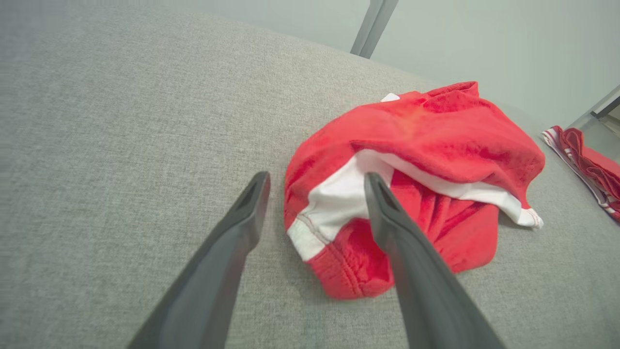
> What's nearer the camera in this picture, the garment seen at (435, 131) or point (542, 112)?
the garment seen at (435, 131)
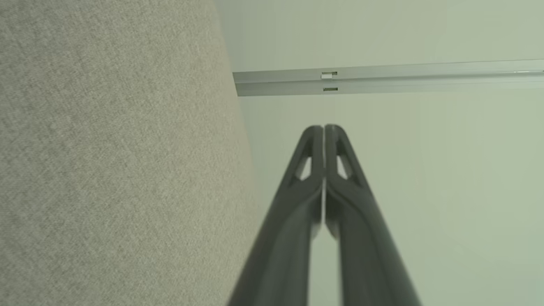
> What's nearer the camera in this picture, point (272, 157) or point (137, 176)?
point (137, 176)
